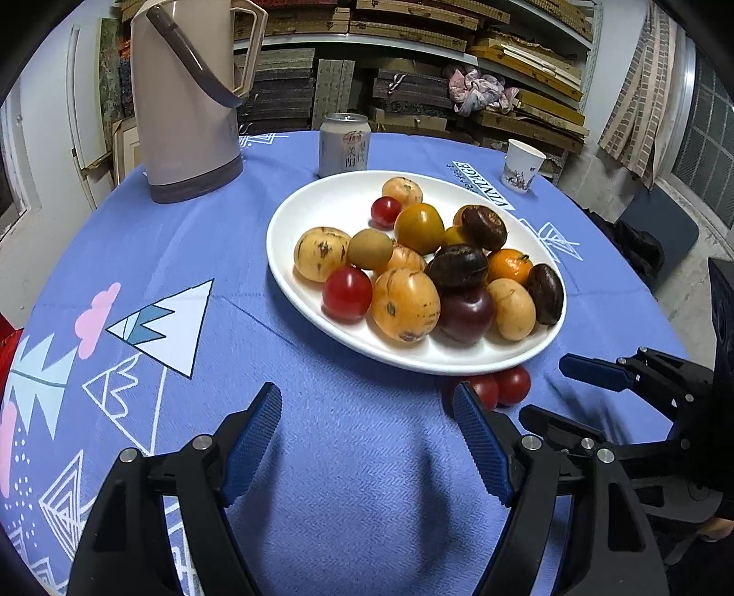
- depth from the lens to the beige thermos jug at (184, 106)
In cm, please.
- 21.4 cm
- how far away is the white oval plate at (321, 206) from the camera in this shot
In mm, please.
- 259 mm
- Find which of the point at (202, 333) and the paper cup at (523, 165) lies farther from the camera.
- The paper cup at (523, 165)
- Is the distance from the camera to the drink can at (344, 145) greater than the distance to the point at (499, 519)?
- Yes
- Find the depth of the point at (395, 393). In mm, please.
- 168 mm
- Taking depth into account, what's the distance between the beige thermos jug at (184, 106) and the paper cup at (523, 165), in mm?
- 509 mm
